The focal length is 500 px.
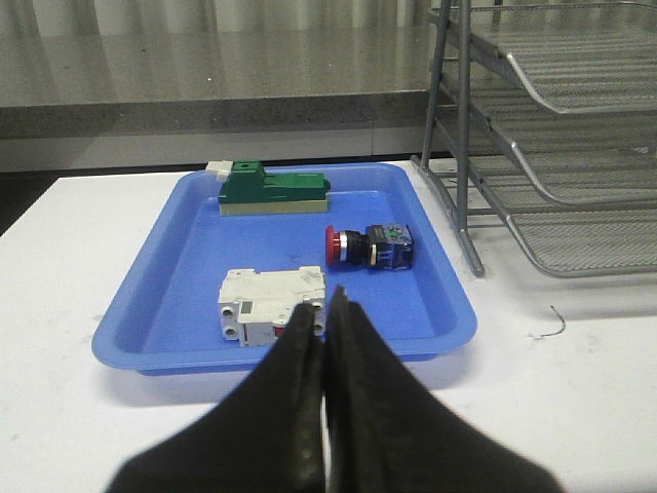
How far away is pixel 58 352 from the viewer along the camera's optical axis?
0.371m

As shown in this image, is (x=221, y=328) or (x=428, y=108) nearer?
(x=221, y=328)

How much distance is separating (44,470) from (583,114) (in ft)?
1.327

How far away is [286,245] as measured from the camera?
0.495 m

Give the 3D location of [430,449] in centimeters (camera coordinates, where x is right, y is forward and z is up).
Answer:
(1.3, 6.3, -2.8)

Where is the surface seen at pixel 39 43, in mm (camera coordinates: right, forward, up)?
(-611, 1071, 380)

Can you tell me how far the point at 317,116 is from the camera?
0.657m

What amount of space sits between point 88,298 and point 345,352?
397 mm

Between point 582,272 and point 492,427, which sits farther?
point 582,272

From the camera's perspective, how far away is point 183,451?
0.202 feet

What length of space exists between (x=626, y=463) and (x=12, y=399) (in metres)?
0.378

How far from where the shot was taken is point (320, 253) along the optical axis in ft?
1.581

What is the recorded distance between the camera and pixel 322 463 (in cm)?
7.1

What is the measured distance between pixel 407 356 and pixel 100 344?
203mm

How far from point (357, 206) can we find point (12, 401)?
36.2cm

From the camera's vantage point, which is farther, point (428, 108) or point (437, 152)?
point (437, 152)

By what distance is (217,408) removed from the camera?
2.94 inches

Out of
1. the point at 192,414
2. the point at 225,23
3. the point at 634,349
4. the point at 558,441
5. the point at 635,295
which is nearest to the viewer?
the point at 558,441

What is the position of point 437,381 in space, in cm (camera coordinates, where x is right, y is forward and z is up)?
(7.2, 33.7, -10.5)

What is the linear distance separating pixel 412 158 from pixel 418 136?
3.2 cm

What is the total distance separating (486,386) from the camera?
33.3 centimetres

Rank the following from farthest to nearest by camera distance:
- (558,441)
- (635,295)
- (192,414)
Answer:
(635,295)
(192,414)
(558,441)

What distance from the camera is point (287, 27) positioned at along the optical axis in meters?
1.176
